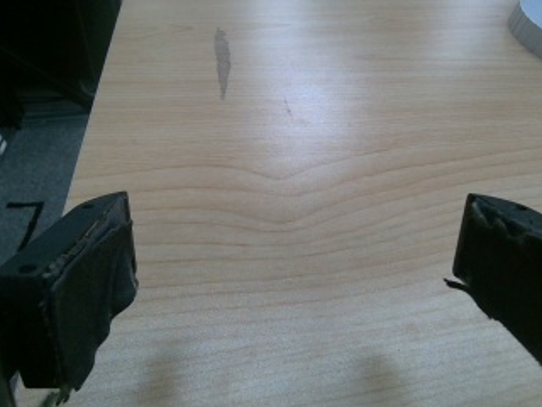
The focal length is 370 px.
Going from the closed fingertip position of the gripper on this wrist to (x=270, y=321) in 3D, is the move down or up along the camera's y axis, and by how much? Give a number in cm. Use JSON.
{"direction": "down", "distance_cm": 3.1}

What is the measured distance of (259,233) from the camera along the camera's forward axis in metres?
0.146

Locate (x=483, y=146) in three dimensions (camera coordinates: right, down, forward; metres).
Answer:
(0.108, -0.029, 0.190)

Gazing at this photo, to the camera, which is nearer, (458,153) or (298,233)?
(298,233)

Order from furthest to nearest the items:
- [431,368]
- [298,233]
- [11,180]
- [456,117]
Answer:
1. [11,180]
2. [456,117]
3. [298,233]
4. [431,368]

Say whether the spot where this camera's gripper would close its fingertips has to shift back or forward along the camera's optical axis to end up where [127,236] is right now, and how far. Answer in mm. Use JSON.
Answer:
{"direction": "back", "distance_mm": 27}

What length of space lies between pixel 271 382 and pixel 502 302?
6.5 centimetres

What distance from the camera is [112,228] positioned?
0.266ft

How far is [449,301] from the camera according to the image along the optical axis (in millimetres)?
131

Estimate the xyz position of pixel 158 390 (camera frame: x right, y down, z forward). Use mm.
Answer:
(-33, 55, 105)

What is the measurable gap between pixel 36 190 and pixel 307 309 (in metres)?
1.448

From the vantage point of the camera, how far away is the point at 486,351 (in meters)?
0.120

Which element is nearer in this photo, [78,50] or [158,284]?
[158,284]

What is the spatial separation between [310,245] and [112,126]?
0.119m

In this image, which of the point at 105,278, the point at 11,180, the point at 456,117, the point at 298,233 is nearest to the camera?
the point at 105,278

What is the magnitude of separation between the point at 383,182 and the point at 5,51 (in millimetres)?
1460

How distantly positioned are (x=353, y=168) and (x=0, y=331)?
0.481 feet

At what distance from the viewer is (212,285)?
12.9cm

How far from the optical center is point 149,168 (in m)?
0.166

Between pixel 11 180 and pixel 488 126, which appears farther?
pixel 11 180

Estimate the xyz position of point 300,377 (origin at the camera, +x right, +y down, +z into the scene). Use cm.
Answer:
(0.9, 5.2, 11.1)

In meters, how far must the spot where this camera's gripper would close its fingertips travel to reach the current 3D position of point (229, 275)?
0.033

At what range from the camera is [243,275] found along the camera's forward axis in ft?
0.435

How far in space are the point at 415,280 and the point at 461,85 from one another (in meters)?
0.152

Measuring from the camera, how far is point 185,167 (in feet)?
0.551

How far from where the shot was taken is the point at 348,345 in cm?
11.8

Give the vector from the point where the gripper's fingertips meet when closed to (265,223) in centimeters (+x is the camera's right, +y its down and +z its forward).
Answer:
(-0.8, 0.0, 3.5)
